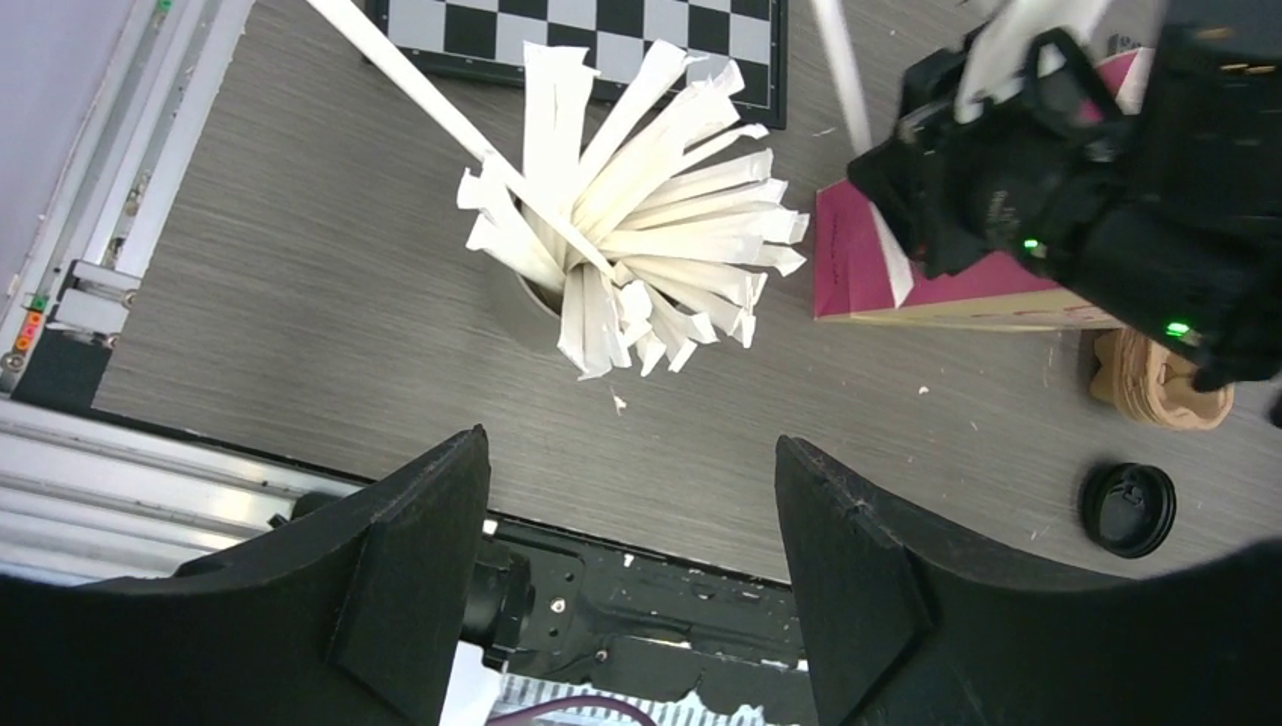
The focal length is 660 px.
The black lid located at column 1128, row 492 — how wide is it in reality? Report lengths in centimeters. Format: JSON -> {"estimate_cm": 9.3}
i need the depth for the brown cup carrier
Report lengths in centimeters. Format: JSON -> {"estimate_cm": 57.0}
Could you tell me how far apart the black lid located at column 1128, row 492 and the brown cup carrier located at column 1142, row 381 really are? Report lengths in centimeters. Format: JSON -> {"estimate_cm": 12.5}
